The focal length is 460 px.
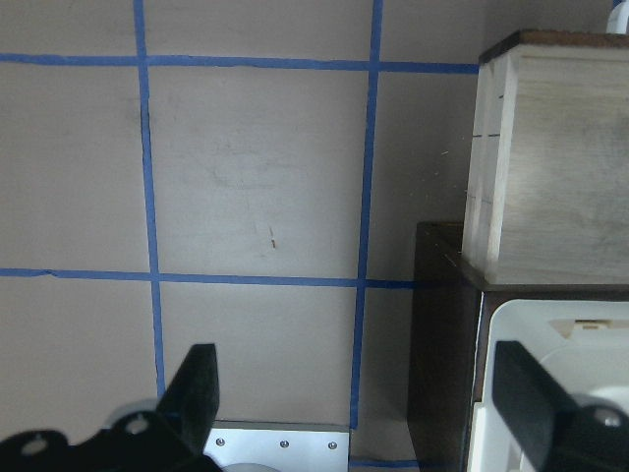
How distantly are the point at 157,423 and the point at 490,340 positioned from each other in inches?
10.46

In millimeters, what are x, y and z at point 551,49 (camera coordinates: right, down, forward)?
(149, -120, 297)

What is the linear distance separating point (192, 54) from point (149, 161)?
0.122 meters

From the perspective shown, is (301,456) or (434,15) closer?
(434,15)

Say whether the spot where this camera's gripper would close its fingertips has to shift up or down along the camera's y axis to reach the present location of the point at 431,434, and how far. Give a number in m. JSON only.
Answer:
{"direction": "down", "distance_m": 0.152}

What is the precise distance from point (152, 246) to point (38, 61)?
0.224m

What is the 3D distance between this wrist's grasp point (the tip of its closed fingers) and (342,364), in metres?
0.416

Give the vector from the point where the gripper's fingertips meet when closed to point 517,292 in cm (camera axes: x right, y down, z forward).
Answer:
(12.0, 0.1, 15.1)

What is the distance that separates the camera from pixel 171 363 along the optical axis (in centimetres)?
56.0

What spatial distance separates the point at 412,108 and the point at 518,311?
257mm

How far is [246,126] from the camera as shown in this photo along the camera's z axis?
1.607ft

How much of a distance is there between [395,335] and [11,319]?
0.460m

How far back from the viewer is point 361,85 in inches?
18.83

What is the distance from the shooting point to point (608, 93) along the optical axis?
36.3cm

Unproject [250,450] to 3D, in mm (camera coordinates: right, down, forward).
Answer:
(-90, 270, 572)

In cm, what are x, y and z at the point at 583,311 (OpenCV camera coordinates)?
(17.1, 5.0, 30.1)

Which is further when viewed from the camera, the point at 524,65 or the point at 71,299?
the point at 71,299

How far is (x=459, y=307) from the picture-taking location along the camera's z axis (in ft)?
1.177

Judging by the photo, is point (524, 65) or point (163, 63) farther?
point (163, 63)

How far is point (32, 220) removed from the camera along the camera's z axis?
1.698 feet

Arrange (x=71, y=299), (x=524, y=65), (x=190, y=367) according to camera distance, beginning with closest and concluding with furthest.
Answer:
(x=190, y=367) < (x=524, y=65) < (x=71, y=299)

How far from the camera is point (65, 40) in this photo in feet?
1.542

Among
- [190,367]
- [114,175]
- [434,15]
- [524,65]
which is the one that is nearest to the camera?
[190,367]

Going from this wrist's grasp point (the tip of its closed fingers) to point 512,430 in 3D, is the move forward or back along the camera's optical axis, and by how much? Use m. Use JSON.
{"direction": "back", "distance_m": 0.030}

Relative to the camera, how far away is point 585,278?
15.45 inches

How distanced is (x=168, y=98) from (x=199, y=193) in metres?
0.103

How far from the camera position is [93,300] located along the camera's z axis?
0.541 meters
